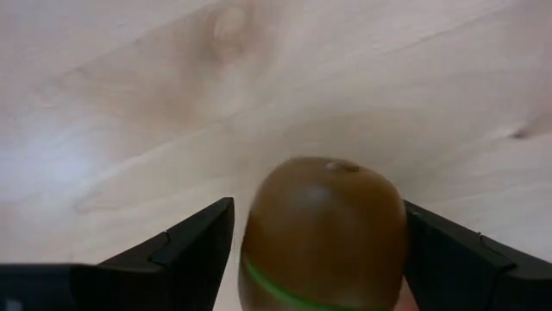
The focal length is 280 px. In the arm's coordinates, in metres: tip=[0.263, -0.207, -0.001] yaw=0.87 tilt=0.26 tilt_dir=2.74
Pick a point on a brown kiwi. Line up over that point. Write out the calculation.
Brown kiwi: pixel (323, 233)
Where the gripper would land: (304, 207)
Error right in the image ≈ 0.005 m
Error up in the image ≈ 0.002 m
Image right, in the arm's axes = (cos(yaw), sin(yaw)) = (cos(0.87), sin(0.87)) = (0.645, 0.764)
Image up, in the arm's axes = (-sin(yaw), cos(yaw)) = (-0.764, 0.645)
Move = error right × image right + error up × image up = 0.005 × (0.645, 0.764) + 0.002 × (-0.764, 0.645) = (0.002, 0.005) m
New position = tip + move = (0.263, -0.207) + (0.002, 0.005) = (0.265, -0.202) m
Length of the move = √(0.002² + 0.005²) = 0.005 m
Lined up before the move (within 0.02 m)? 0.005 < 0.02, so yes
